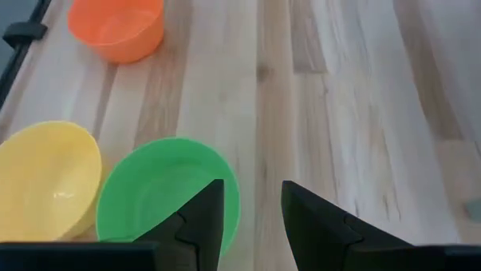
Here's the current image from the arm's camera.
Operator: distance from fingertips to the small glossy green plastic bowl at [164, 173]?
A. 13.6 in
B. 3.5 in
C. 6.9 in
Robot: C.
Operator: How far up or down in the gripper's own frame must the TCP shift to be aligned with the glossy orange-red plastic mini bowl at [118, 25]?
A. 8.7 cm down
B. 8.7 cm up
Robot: B.
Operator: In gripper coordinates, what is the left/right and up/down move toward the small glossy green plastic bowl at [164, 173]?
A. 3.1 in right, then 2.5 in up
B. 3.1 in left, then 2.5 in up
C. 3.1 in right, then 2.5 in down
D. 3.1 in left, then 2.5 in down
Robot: D.
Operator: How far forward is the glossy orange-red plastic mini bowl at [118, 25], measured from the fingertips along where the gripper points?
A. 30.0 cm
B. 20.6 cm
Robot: A.
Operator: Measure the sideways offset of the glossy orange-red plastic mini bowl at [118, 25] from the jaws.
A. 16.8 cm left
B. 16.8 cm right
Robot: A.
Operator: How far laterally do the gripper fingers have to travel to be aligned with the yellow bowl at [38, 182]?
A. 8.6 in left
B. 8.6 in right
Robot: A.
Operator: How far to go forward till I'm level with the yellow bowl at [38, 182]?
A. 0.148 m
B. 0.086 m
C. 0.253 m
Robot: A.
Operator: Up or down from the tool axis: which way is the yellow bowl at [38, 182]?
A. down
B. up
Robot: A.
